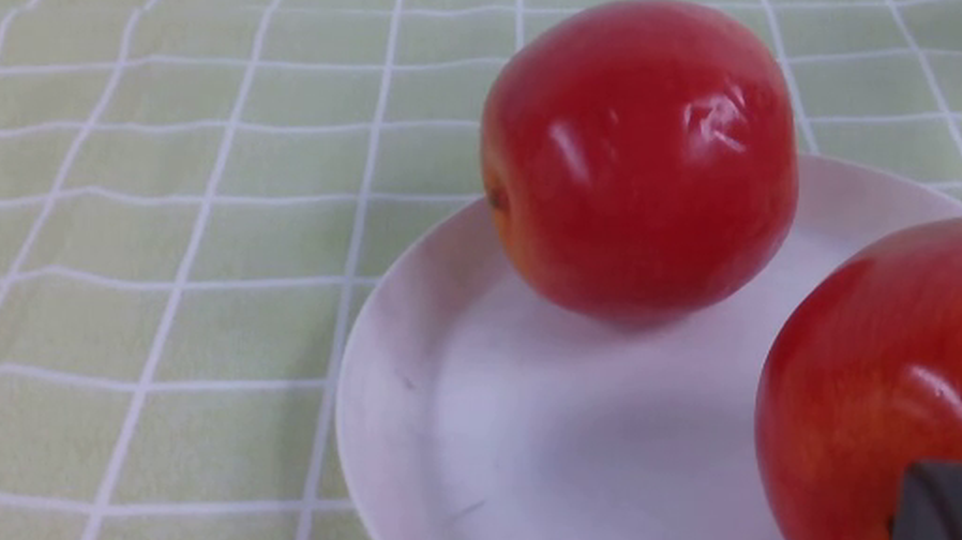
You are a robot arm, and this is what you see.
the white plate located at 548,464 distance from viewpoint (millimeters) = 271
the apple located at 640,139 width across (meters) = 0.073
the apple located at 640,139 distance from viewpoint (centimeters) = 24.5
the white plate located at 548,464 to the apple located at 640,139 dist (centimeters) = 8.1
